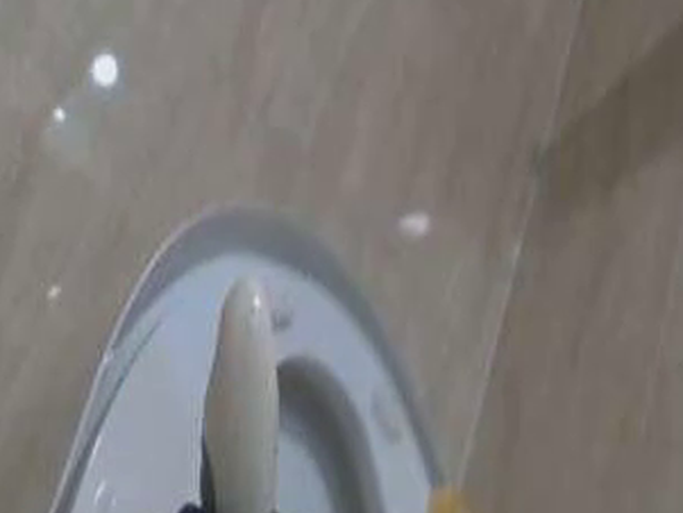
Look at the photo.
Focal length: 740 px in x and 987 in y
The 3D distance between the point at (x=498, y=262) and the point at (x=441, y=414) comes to 0.228m.
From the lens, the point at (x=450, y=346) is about 1.089m away.
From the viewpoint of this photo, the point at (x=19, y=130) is 0.691m away.
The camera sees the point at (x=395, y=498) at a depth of 0.552m.
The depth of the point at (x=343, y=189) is 0.987m.
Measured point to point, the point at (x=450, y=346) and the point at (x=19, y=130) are 0.640m apart.
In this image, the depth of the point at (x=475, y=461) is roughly 1.071m.
